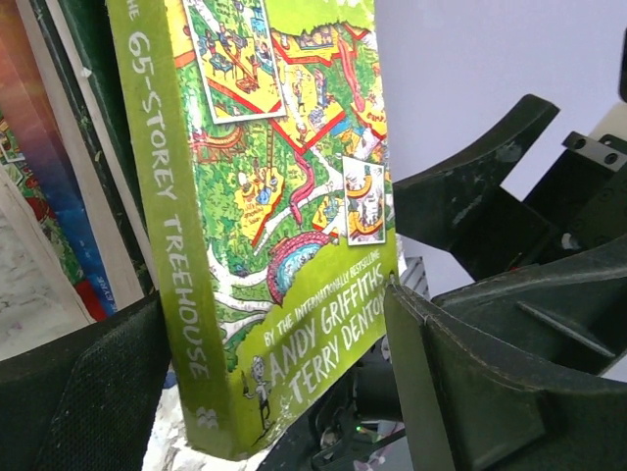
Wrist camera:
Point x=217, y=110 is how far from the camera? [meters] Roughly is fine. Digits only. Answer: 0.12
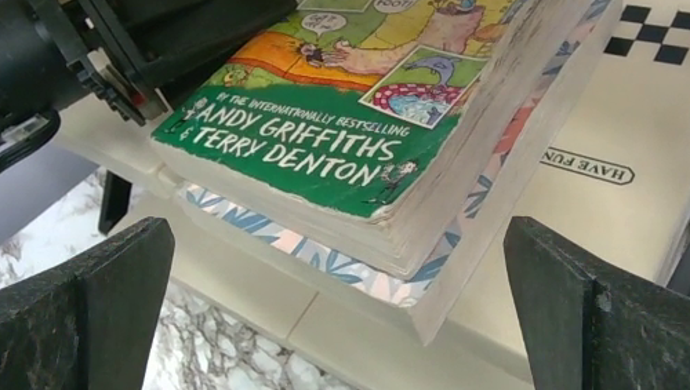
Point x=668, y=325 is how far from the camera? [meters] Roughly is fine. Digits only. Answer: 0.08
